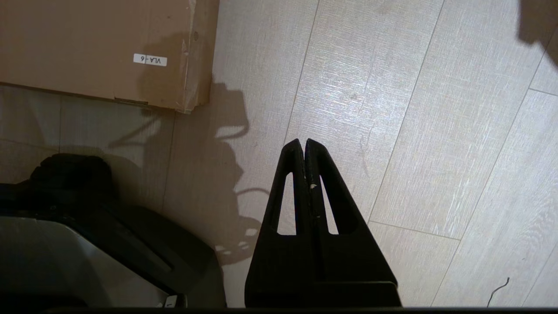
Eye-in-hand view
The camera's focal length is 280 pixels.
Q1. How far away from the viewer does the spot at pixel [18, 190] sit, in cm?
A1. It's roughly 33 cm from the lens.

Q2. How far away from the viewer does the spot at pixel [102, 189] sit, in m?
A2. The camera is 0.49 m from the spot at pixel [102, 189].

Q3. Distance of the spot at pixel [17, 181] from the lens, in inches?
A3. Close to 21 in.

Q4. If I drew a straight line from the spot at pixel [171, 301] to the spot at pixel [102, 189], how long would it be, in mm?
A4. 262 mm or so.

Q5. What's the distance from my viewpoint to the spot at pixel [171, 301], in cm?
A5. It's roughly 34 cm from the lens.

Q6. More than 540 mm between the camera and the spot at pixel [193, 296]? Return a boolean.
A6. False

